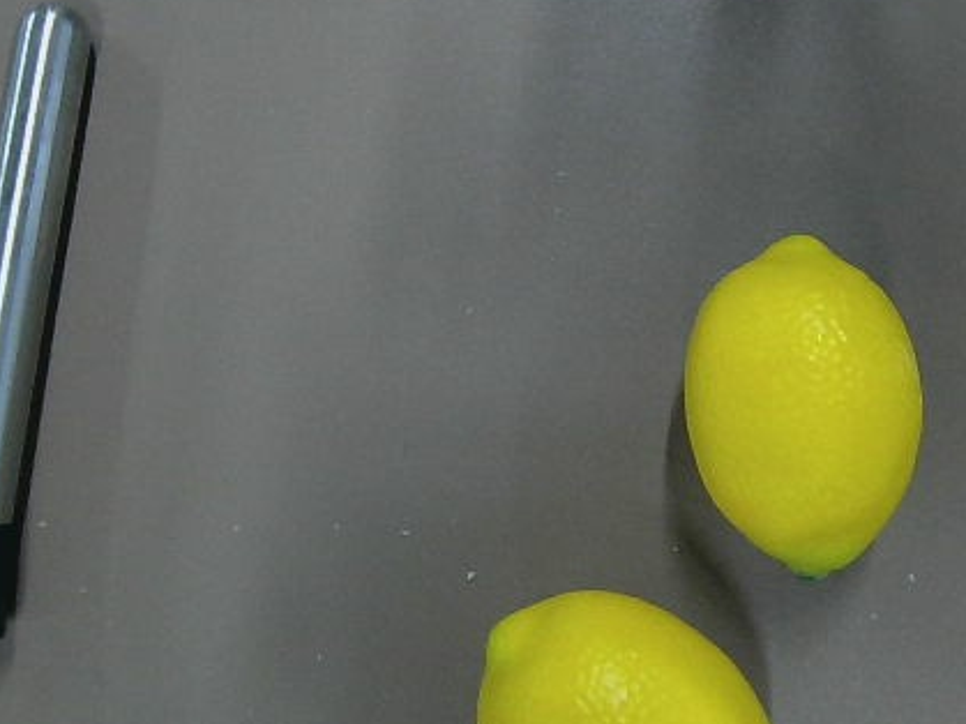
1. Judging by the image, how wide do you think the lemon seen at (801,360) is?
Around 2.8 in.
